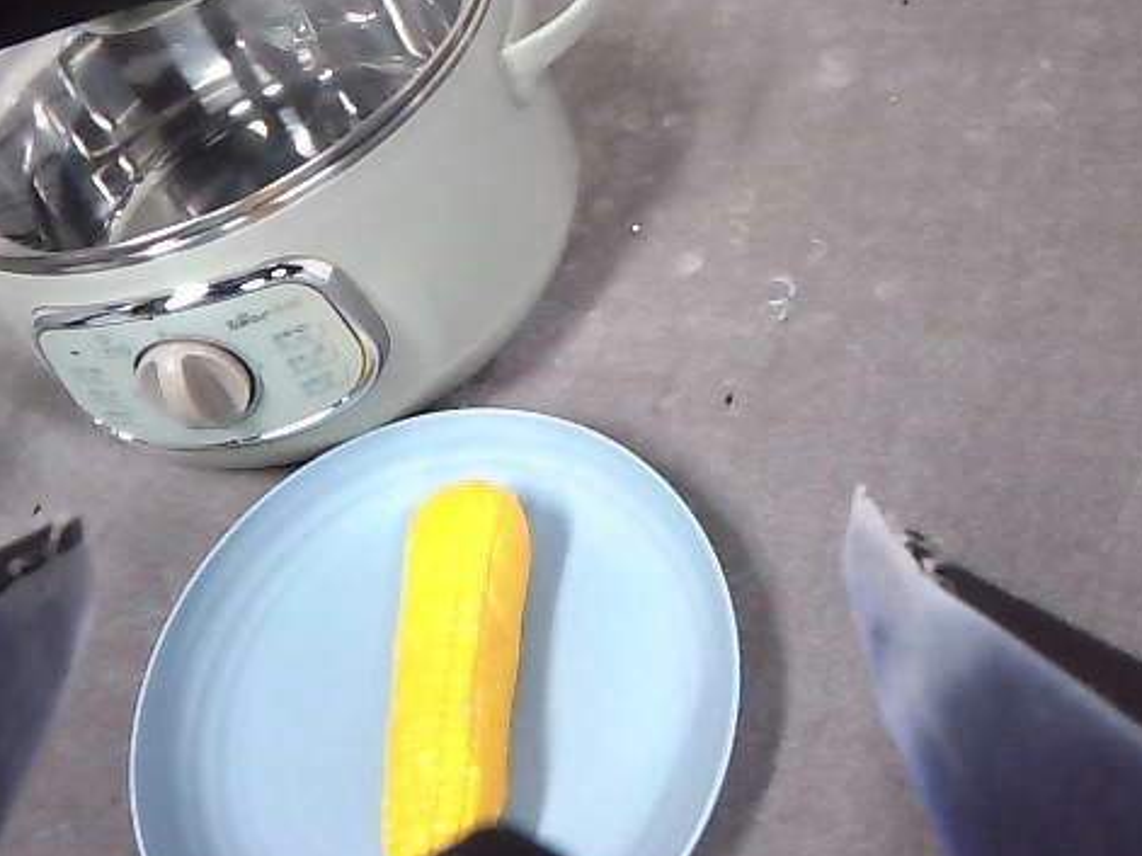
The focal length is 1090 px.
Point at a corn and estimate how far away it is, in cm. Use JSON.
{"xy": [466, 546], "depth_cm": 35.4}
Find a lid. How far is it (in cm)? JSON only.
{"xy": [100, 144], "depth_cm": 49.6}
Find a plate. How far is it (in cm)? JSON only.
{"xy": [255, 750], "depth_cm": 36.9}
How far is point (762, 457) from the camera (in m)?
0.388
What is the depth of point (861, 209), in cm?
44.7
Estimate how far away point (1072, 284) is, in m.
0.392
